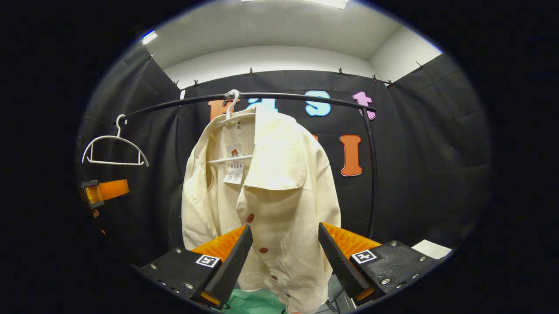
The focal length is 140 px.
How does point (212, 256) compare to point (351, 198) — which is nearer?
point (212, 256)

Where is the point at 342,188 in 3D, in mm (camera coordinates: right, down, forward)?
(431, 223, 884)

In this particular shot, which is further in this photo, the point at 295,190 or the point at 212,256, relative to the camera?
the point at 295,190

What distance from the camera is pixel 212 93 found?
1028 millimetres

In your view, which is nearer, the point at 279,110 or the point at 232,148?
the point at 232,148

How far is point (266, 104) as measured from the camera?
3.351ft

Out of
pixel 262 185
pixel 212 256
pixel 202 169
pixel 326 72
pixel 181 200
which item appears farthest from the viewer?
pixel 326 72

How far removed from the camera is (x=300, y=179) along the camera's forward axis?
0.591 ft

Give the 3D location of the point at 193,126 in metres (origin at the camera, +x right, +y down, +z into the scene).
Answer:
(-0.738, -0.330, 0.983)

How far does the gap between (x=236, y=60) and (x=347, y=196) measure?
197.8 centimetres

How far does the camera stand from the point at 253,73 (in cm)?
112.3

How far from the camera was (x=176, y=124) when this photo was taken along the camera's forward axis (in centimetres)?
89.1

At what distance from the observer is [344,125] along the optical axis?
96.9cm

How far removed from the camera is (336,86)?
1076 mm

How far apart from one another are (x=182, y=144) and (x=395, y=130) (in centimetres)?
189.7

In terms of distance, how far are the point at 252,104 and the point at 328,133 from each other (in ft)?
2.123

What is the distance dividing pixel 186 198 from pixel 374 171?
0.534 metres

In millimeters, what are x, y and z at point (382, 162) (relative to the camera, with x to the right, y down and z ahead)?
(833, 19, 919)

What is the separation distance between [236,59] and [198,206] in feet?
5.992

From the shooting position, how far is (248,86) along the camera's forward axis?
107.1 cm

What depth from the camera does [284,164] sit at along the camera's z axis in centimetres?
19.0

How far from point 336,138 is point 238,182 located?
33.74 inches

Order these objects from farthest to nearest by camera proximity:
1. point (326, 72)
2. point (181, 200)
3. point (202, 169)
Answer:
point (326, 72)
point (181, 200)
point (202, 169)
